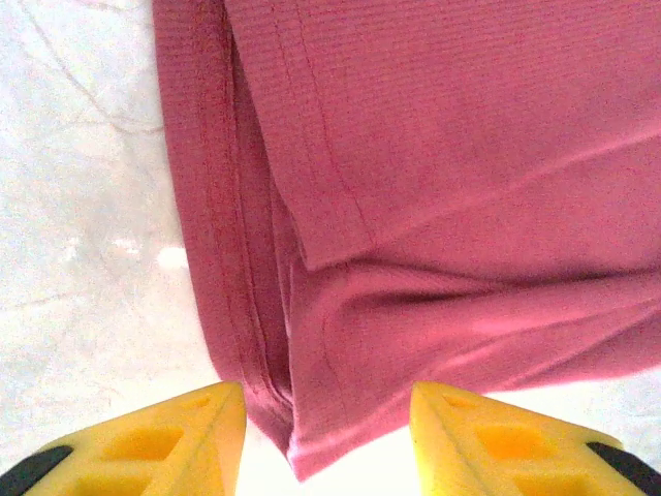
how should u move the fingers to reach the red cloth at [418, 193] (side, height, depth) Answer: Travel 28 mm right, 33 mm up and 51 mm forward.
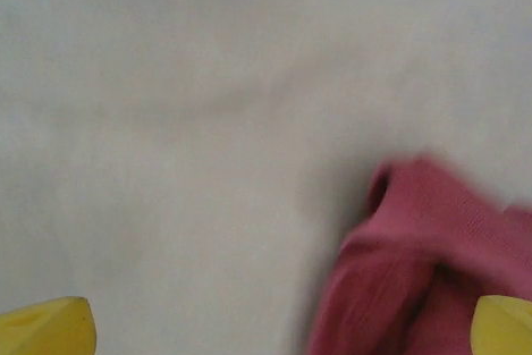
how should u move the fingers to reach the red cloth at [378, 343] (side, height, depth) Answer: Travel 55 mm right, 133 mm down and 108 mm forward.
